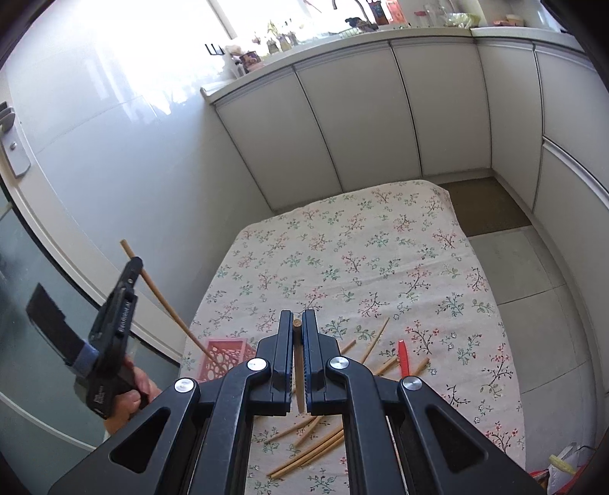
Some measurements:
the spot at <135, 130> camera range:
20 inches
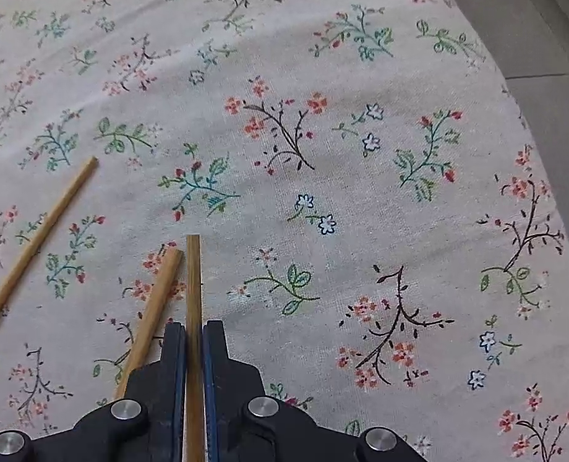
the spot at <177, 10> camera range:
9 inches
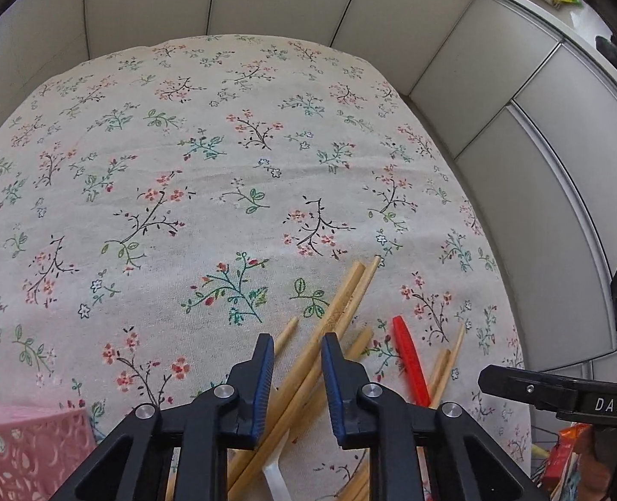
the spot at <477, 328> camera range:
8 inches
